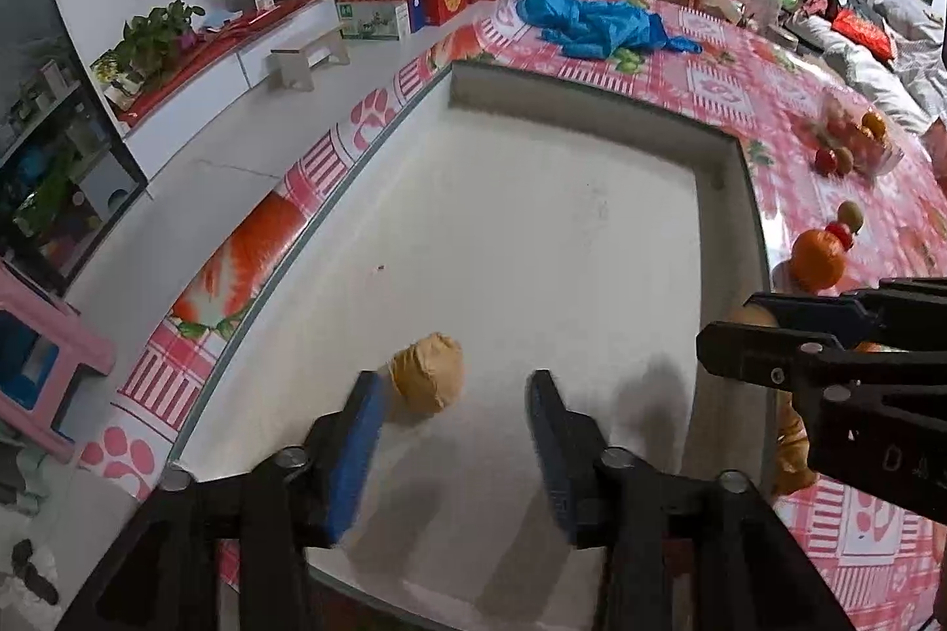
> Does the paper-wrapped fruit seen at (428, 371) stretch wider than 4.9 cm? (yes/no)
No.
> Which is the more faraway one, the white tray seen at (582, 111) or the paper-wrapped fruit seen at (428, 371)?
The white tray.
